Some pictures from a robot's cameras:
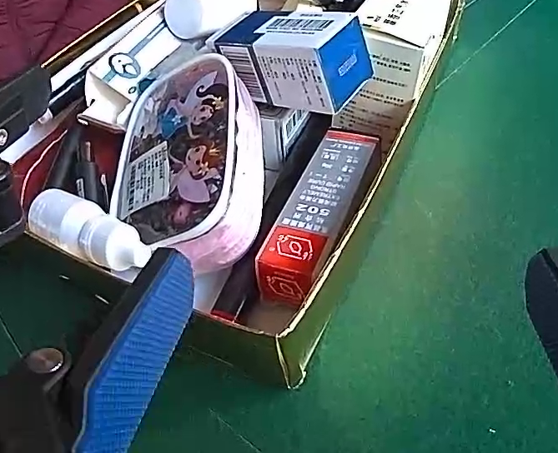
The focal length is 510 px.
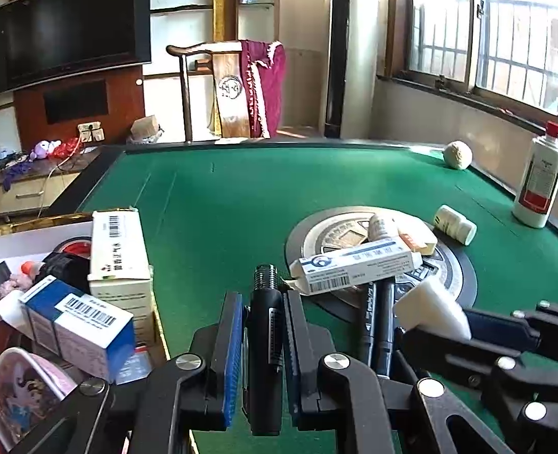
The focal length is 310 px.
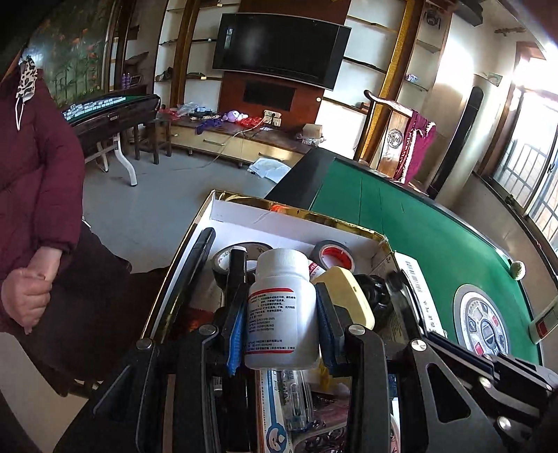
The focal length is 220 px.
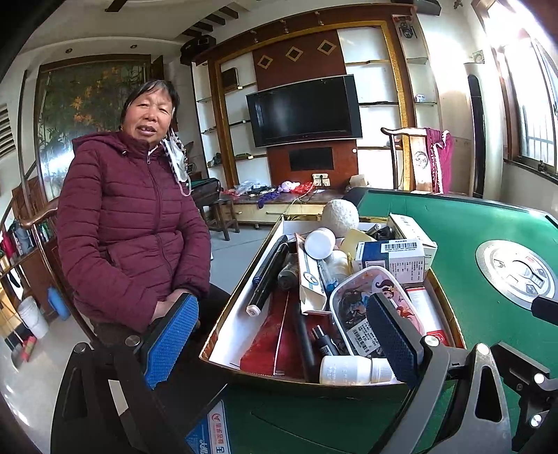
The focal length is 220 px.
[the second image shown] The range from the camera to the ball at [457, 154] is 58 cm.
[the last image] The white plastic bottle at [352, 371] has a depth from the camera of 12 cm.
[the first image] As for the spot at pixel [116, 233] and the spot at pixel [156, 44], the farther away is the spot at pixel [156, 44].
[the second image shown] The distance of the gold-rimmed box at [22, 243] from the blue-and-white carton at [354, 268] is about 34 cm.
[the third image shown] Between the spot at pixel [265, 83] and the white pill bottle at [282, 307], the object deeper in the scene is the spot at pixel [265, 83].
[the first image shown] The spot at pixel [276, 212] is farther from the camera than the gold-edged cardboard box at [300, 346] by 5 cm.
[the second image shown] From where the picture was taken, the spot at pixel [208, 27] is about 171 cm away.
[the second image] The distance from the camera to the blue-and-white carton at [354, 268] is 27 cm.
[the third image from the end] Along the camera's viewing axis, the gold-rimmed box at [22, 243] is 25 cm out.
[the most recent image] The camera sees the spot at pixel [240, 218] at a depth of 238 cm.
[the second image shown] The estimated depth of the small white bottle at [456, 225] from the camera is 35 cm.
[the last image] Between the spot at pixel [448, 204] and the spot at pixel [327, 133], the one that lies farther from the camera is the spot at pixel [327, 133].
